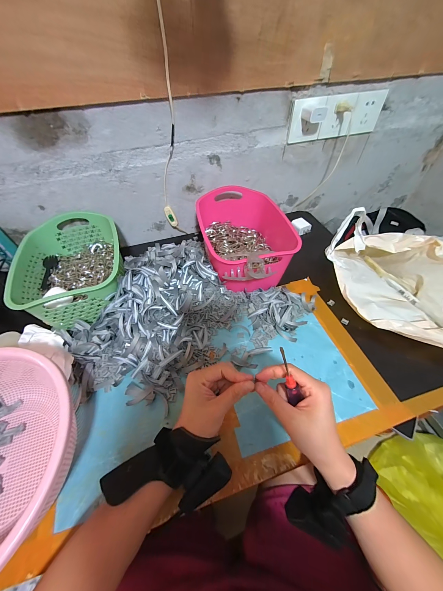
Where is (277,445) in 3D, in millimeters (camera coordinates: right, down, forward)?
(84, 225, 333)

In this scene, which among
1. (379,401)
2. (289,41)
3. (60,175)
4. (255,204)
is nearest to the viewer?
(379,401)

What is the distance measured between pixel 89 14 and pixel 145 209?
1.069ft

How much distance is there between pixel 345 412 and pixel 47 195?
0.737m

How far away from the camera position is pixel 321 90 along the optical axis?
0.502 meters

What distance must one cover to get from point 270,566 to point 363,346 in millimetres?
403

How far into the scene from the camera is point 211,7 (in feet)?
1.169

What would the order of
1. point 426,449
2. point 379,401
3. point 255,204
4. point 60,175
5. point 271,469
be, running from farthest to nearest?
point 426,449, point 255,204, point 60,175, point 379,401, point 271,469

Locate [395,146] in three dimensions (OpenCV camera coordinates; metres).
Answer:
(0.536, -0.458, 0.681)

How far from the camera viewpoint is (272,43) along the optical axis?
0.408m

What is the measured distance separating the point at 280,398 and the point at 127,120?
1.853ft

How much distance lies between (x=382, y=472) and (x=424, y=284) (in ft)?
2.617

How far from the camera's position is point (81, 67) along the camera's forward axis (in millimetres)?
362

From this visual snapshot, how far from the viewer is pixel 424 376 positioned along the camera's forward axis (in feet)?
1.361

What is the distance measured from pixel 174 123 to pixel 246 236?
0.969 feet

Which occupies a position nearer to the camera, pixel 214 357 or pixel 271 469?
pixel 271 469

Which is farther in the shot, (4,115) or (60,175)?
(60,175)

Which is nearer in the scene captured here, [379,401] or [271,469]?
[271,469]

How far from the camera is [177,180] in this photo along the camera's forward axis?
0.561m

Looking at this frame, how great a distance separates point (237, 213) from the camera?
62.3cm

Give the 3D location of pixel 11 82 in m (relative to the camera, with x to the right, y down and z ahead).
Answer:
(-0.331, -0.336, 0.349)

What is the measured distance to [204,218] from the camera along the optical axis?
60.6cm

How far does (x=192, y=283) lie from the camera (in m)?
0.486
